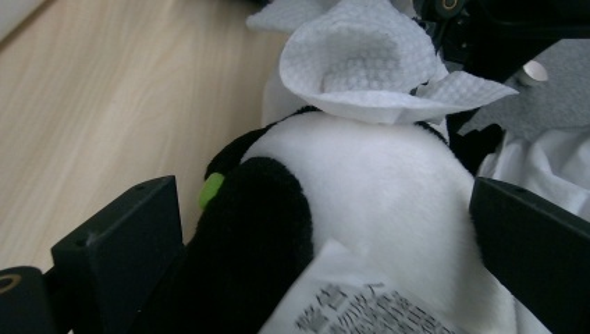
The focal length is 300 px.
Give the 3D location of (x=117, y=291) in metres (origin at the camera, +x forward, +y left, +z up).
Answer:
(0.061, 0.036, -0.026)

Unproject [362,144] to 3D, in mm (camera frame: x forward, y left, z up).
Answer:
(125, -29, 9)

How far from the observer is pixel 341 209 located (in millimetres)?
116

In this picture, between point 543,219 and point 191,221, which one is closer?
point 543,219

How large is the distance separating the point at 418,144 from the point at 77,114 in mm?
252

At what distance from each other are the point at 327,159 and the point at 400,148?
3.0 cm

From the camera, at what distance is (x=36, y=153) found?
0.221 meters

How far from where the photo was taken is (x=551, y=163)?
1.036 feet

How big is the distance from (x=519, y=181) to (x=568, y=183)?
1.76 inches

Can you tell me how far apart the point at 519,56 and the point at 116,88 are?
1.550 feet

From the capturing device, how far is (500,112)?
121.6 centimetres

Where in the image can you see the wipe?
[362, 63]

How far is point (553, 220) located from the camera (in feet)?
0.231

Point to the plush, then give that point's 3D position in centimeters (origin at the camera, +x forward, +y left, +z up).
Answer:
(376,188), at (11.8, -3.2, -0.9)

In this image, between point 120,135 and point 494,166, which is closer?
point 120,135

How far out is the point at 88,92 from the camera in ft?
0.808

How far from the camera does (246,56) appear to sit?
288 millimetres

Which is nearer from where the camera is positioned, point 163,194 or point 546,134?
point 163,194

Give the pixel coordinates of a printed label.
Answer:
[348,306]

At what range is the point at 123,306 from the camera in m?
0.063
